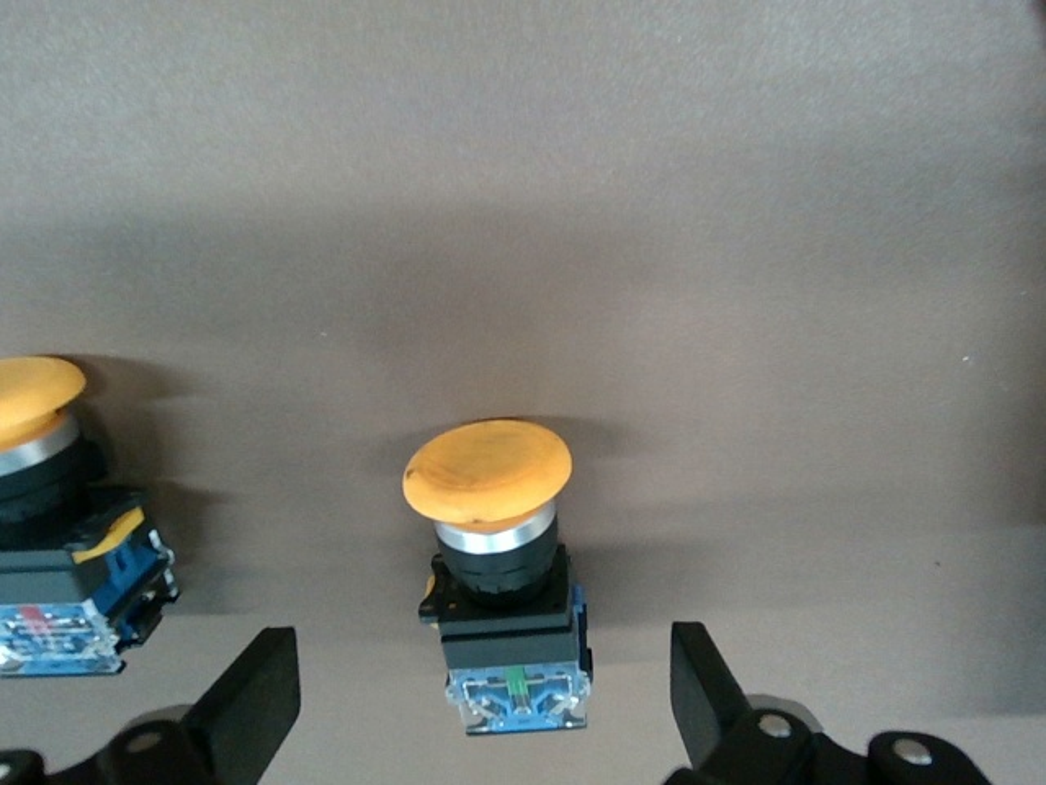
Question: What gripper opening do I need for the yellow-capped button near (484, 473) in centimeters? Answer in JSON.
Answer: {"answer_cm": 4}

